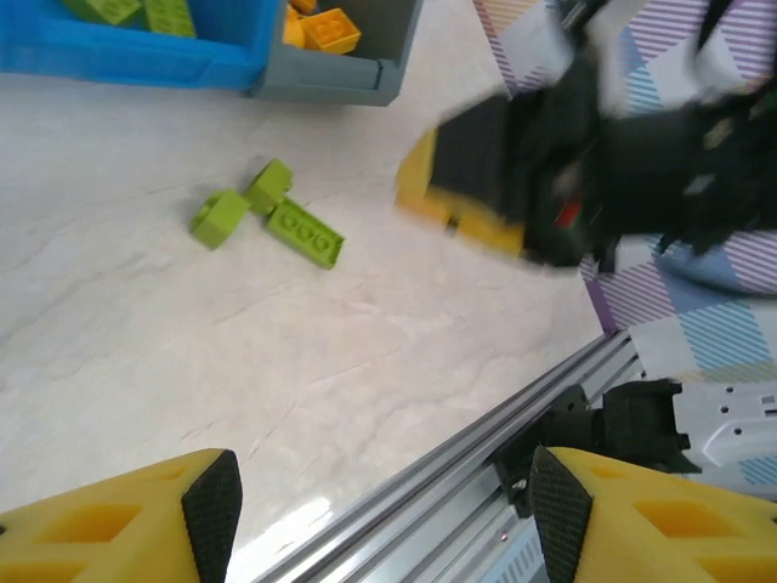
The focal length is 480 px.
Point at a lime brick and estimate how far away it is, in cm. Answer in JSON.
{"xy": [289, 224], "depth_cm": 37.9}
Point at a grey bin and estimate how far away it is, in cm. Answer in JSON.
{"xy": [362, 78], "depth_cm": 41.6}
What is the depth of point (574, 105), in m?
0.182
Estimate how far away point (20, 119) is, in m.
0.282
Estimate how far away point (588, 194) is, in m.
0.185
